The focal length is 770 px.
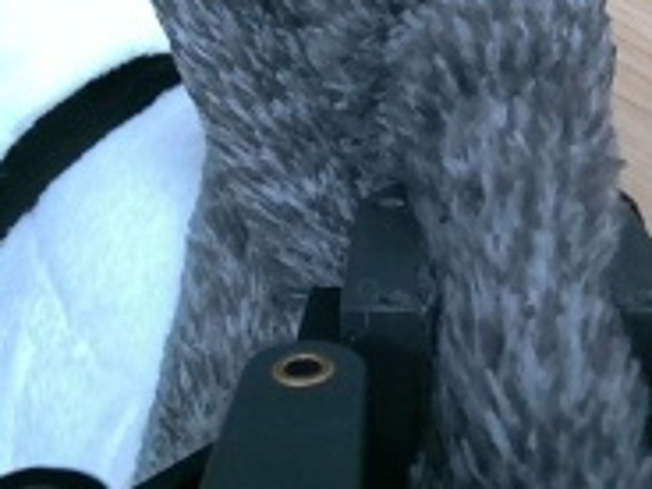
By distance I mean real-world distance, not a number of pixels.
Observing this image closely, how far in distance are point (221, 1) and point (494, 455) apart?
3.45 inches

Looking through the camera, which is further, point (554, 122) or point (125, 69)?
point (125, 69)

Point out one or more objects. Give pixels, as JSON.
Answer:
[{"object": "plush", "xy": [44, 242]}]

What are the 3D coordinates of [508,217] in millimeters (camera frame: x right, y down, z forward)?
(19, -3, 78)

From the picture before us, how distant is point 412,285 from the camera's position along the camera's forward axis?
8.0 centimetres

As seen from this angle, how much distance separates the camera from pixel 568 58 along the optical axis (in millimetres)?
85

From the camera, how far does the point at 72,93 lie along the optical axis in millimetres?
199

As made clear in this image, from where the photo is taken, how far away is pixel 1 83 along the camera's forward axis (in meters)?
0.209

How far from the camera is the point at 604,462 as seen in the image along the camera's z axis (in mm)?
68

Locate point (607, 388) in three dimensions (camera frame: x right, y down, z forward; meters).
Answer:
(0.027, 0.014, 0.071)

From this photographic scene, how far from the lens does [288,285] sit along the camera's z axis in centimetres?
11.8

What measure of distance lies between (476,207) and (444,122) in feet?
0.040

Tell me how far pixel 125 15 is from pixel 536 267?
0.161 metres

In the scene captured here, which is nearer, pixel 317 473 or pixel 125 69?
pixel 317 473

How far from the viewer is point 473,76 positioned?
0.281 feet

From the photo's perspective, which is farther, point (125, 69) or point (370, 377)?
point (125, 69)

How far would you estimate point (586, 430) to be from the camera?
69 millimetres
